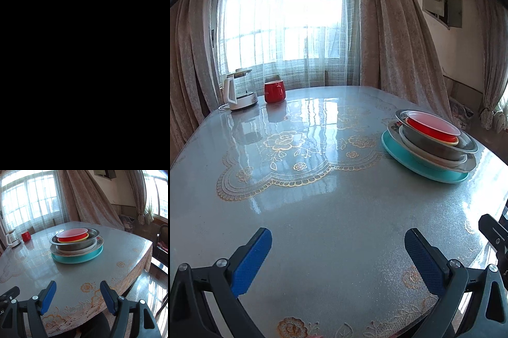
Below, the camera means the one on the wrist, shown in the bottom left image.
Depth estimate for the patterned plate at (99,242), please. Use a full sentence.
The scene depth at the patterned plate at (99,242) is 0.272 m.
Depth estimate for the yellow bowl at (72,240), please. Use a full sentence.
The scene depth at the yellow bowl at (72,240) is 0.237 m.
Depth estimate for the red bowl at (72,234), please. Use a full sentence.
The scene depth at the red bowl at (72,234) is 0.261 m.
Depth estimate for pixel (111,271), please. Tell me briefly.
The scene depth at pixel (111,271) is 0.204 m.
Depth estimate for pixel (100,255), please. Tell me briefly.
The scene depth at pixel (100,255) is 0.271 m.
